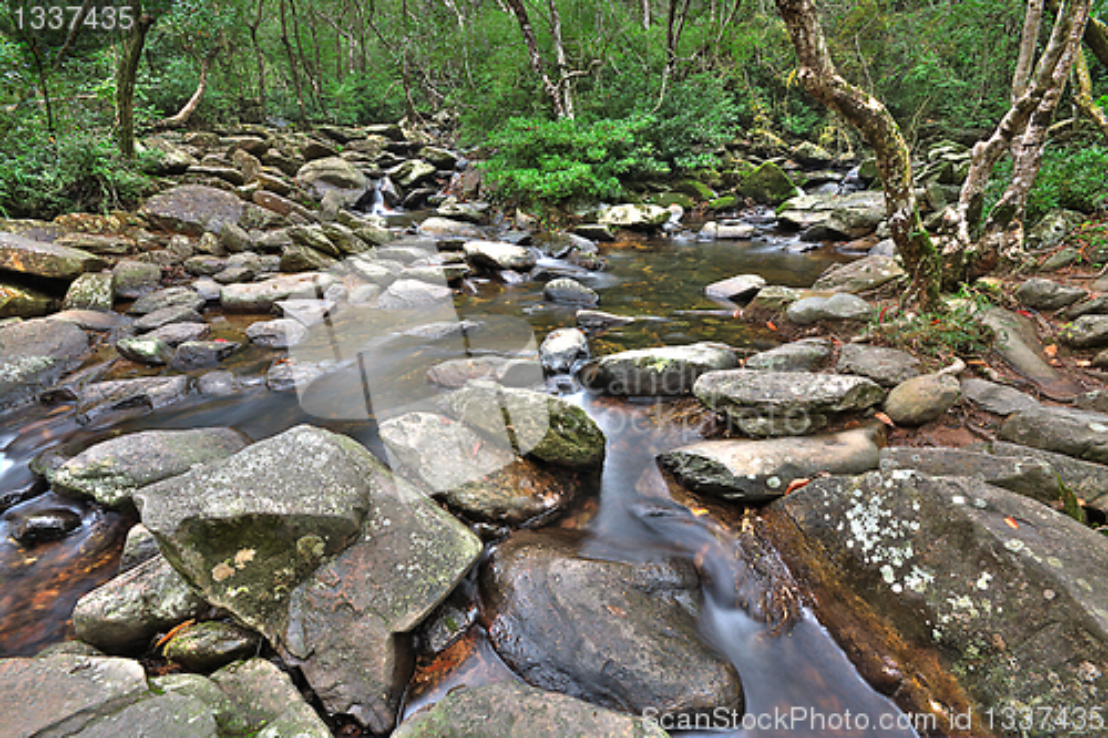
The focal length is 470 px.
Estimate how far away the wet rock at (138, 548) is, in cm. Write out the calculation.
Edge pixels: (118, 571), (159, 550)
Actual size ≈ 26.6 cm
Size in the image = √((159 - 118)² + (571 - 550)²) = 46 px
Distance from the camera = focal length × actual size / size in the image = 470 × 26.6 / 46 = 271.8 cm
